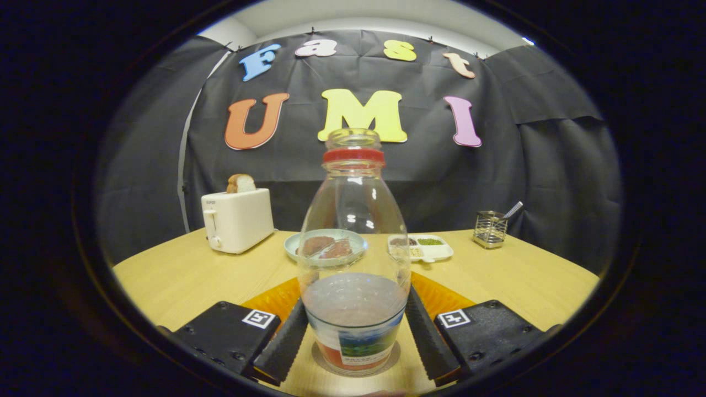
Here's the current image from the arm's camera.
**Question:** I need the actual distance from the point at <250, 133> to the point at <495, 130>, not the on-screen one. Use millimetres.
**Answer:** 1167 mm.

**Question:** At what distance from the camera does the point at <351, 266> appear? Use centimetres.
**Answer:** 7.9 cm.

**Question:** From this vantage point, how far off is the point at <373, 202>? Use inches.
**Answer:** 3.5 in.

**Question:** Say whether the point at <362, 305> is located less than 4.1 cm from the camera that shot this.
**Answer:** Nope.

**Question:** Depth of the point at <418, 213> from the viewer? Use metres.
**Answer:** 0.668 m.

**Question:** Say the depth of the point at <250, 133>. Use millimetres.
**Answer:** 605 mm.

